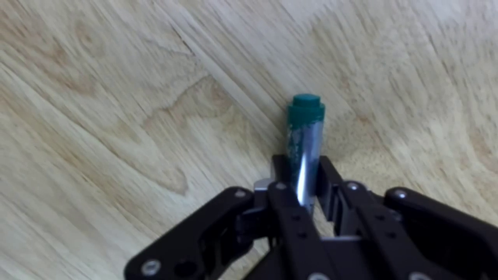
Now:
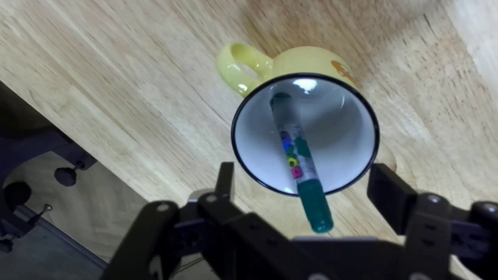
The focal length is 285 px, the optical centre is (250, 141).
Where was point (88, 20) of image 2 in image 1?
out of view
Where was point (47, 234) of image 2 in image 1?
out of view
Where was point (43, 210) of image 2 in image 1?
out of view
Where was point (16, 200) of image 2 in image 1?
out of view
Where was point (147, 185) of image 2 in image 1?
out of view
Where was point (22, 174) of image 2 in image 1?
out of view
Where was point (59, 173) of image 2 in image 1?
out of view
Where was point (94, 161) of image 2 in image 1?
out of view
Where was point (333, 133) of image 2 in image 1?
out of view
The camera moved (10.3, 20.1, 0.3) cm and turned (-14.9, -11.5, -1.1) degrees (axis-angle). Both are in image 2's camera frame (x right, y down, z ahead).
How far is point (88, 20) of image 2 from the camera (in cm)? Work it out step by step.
In image 1: out of view, so can't triangulate
Estimated depth ≈ 26.1 cm
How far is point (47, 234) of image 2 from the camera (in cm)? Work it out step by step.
In image 1: out of view, so can't triangulate
Estimated depth ≈ 177.5 cm
